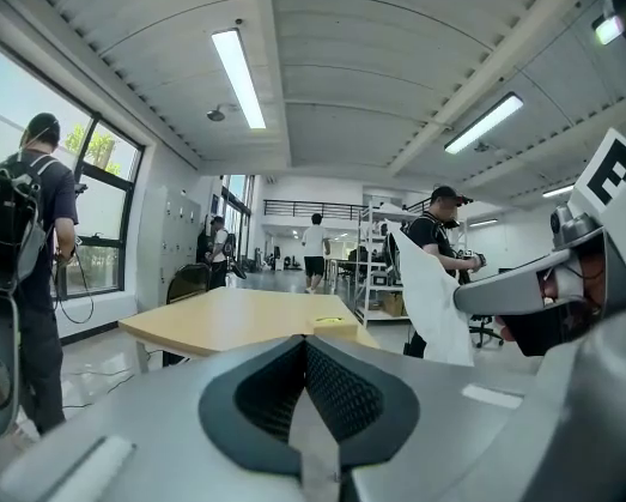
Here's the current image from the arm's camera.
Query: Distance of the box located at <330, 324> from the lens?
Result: 2 feet
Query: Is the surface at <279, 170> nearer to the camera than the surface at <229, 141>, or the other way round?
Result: The surface at <229, 141>
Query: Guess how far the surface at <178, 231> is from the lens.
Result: 7 feet
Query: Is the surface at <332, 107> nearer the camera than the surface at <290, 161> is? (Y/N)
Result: Y
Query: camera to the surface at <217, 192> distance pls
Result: 13 feet
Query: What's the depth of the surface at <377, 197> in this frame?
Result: 16 feet
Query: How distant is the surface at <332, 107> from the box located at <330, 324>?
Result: 7 feet
